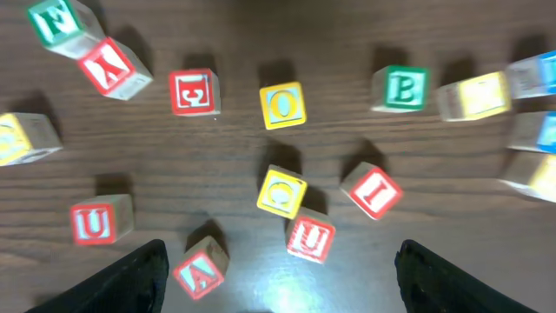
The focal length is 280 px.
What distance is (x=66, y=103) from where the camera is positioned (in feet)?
0.736

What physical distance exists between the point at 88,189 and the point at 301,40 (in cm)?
21.4

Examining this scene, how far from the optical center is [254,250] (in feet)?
0.795

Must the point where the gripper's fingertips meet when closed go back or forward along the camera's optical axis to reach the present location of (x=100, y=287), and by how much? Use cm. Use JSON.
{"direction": "back", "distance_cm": 2.9}

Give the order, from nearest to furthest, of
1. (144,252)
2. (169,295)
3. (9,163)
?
(144,252)
(9,163)
(169,295)

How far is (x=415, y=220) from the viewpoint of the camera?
244 mm

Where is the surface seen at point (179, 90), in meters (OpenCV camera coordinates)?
(-0.070, -0.046, 0.197)

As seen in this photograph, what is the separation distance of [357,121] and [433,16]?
0.343 ft

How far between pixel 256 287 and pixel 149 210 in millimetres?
113

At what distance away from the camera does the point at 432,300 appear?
0.225 ft

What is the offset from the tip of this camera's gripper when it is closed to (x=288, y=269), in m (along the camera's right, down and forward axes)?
(0.008, 0.065, 0.150)

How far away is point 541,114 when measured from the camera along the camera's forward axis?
21.3 cm

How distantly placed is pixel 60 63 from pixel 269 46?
16.6 cm

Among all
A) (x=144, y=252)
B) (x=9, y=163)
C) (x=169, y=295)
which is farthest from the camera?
(x=169, y=295)

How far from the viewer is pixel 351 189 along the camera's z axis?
0.210 metres

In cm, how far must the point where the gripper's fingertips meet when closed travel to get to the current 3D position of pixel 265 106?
12.5

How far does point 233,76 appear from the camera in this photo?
22.6 cm

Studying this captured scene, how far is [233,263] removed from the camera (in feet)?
0.797

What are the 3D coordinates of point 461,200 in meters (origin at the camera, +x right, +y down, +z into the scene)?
(0.158, 0.038, 0.243)

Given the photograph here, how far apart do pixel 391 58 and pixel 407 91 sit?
44mm

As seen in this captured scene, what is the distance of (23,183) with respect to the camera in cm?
23.0

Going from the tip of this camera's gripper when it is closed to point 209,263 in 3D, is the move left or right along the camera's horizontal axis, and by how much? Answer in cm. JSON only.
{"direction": "left", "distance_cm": 5.2}

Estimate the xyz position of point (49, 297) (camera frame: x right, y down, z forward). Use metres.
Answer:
(-0.199, 0.121, 0.241)

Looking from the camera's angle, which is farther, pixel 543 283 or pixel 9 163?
pixel 543 283

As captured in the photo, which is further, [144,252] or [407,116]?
[407,116]

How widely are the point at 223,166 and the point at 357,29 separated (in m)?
0.155

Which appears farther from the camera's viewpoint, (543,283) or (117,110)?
(543,283)
